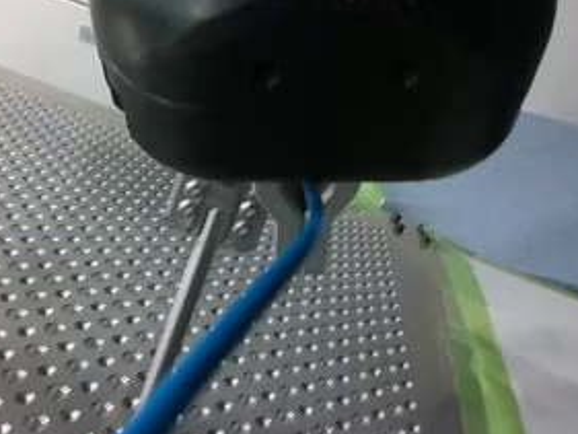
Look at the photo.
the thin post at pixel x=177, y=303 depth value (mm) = 217
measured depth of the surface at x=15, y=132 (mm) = 505
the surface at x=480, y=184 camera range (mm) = 854
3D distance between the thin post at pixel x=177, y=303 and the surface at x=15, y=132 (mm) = 357
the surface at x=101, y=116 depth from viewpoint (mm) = 629
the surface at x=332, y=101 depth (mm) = 83
